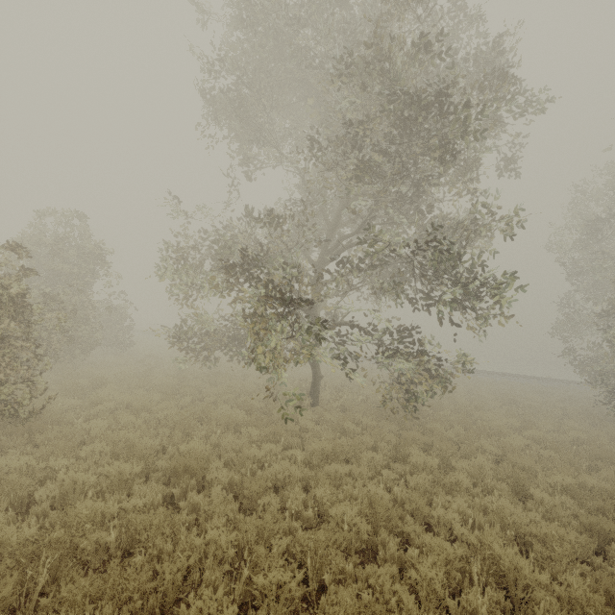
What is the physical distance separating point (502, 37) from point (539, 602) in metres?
13.8

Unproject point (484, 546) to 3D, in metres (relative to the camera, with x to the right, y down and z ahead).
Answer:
(2.68, 3.62, 4.66)

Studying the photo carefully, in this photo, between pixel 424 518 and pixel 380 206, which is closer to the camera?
pixel 424 518

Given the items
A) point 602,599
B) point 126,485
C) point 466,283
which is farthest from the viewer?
point 466,283

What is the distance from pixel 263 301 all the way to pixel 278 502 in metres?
4.34

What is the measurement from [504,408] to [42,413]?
63.4 ft

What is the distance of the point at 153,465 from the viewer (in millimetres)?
6484

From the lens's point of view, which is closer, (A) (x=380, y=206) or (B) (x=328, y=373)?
(A) (x=380, y=206)

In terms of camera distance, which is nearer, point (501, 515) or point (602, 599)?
point (602, 599)

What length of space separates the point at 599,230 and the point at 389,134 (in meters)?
16.2

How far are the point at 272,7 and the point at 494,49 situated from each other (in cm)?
741

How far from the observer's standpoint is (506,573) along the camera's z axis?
4441mm

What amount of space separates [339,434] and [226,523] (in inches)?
199

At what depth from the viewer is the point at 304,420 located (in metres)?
9.93

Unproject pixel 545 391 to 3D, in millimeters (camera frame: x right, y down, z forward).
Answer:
(18623, 6584, 24078)

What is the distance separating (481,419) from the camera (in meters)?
13.2

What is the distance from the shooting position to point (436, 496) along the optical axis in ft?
21.7

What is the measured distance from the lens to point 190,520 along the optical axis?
5.04m

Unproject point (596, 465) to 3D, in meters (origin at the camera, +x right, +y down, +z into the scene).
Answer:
(8.91, 4.88, 9.48)

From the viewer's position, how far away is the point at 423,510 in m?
5.77

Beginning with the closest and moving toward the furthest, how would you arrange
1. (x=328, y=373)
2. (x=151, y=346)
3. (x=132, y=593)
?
1. (x=132, y=593)
2. (x=328, y=373)
3. (x=151, y=346)

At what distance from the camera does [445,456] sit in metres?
8.66

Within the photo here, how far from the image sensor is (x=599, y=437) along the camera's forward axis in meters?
11.9
